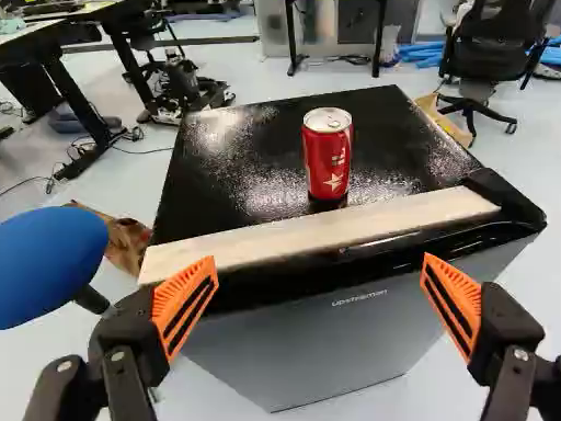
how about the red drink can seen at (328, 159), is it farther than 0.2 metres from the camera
Yes.
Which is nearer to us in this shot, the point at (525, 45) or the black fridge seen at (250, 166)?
black fridge seen at (250, 166)
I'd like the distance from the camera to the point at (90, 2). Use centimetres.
183.9
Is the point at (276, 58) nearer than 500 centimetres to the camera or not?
Yes.
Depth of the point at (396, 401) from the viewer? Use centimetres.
80.4
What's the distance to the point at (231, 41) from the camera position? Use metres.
3.898
